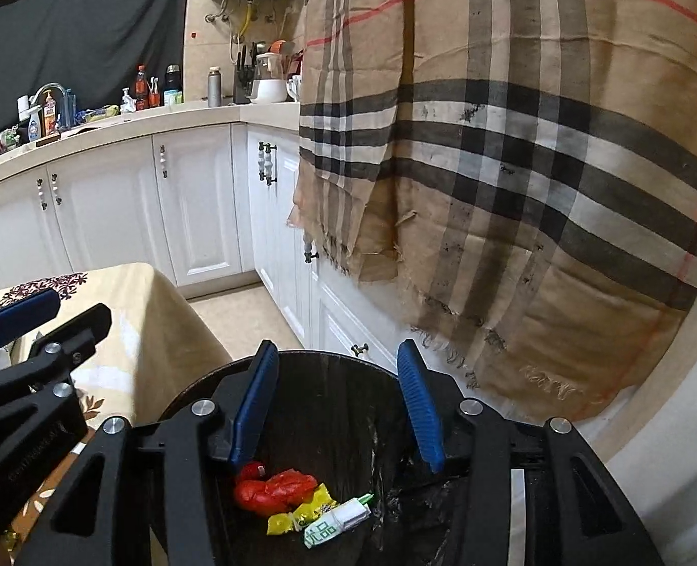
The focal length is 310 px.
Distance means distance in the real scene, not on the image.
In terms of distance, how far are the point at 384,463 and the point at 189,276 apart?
1151mm

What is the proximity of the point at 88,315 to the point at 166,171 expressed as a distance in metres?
1.059

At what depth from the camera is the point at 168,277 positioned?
1134 millimetres

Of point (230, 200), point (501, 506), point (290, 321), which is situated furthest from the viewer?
point (230, 200)

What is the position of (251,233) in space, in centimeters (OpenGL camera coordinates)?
(-40.1, 20.5, -123.7)

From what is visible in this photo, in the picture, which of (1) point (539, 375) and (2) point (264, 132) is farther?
(2) point (264, 132)

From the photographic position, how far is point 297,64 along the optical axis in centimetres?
90.5

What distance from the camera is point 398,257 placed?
37.4cm

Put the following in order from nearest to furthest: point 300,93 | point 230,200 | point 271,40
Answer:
point 300,93 → point 230,200 → point 271,40

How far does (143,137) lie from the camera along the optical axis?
814 millimetres

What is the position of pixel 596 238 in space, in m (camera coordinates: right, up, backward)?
(0.161, 0.027, -0.154)

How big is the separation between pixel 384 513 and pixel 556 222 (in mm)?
326

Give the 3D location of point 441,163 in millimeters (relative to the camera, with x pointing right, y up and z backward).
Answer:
(83, 104, -253)

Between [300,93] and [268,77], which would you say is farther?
[268,77]

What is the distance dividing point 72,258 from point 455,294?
1.297 metres

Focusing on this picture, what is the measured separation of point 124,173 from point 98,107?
708 mm

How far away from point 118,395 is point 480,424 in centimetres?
22.9

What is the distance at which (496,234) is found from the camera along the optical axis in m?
0.224

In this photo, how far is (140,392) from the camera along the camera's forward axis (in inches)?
7.43

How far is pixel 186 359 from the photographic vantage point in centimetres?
35.9

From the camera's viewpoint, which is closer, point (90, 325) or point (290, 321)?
point (90, 325)

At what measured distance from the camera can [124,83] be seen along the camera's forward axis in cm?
102.5

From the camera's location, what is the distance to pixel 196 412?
0.072m
